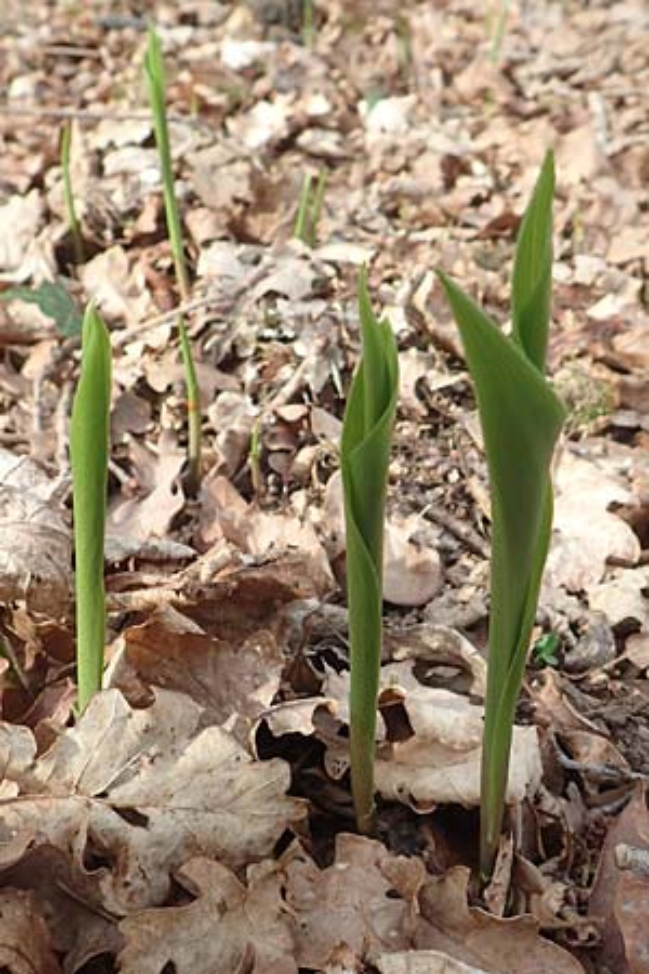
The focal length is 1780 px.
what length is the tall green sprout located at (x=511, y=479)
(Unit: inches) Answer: 6 inches
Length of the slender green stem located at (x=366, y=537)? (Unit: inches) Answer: 5 inches
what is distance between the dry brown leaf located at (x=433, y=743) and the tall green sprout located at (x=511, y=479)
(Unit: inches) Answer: 5 inches
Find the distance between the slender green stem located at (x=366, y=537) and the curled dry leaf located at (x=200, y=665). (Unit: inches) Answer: 4 inches
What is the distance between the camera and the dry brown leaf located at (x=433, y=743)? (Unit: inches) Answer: 18 inches
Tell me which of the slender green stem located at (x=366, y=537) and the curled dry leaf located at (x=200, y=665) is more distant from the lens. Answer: the curled dry leaf
